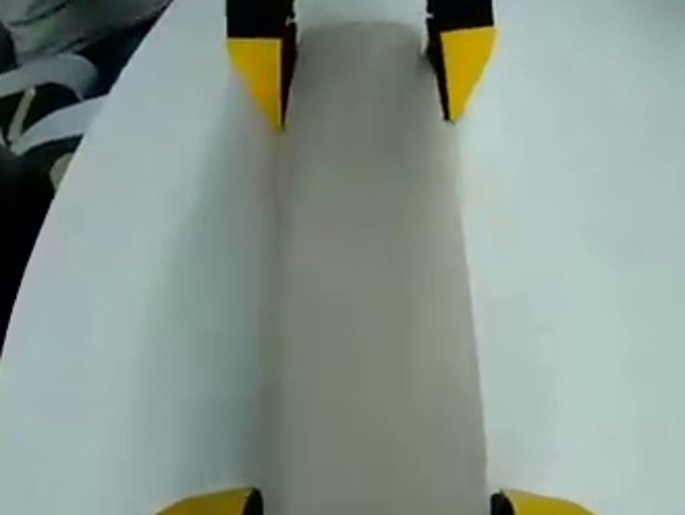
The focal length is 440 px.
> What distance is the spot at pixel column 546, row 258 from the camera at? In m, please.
About 0.145 m.
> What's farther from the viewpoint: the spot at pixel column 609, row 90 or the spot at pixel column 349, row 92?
The spot at pixel column 609, row 90.
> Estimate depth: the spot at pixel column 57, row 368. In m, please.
About 0.139 m.
